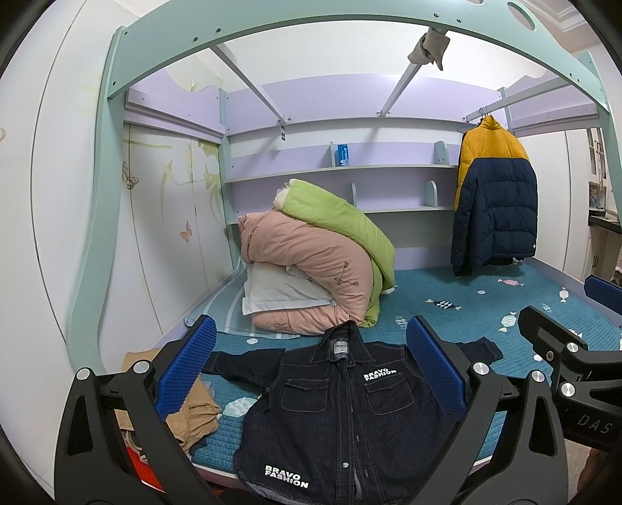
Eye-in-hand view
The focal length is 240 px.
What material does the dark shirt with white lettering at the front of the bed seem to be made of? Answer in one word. Denim
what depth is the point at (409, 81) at 67.9 centimeters
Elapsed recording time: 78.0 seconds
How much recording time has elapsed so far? The elapsed recording time is 78.0 seconds.
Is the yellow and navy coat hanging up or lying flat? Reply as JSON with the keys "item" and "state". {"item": "yellow and navy coat", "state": "hanging up"}
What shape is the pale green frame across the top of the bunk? A wide, curved arch
